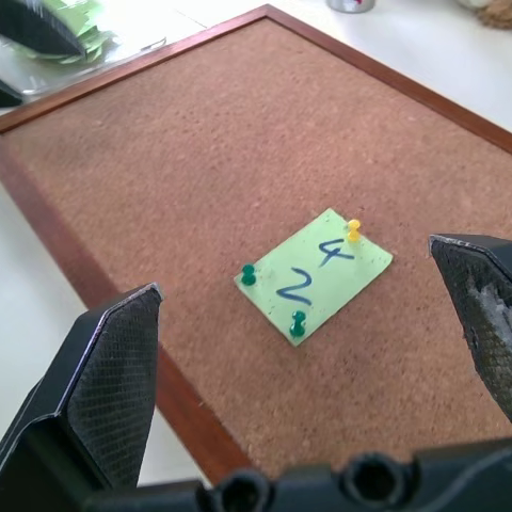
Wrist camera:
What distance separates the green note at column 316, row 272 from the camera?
The camera is 24cm from the green note at column 316, row 272.
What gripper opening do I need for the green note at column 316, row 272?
Probably around 5cm.
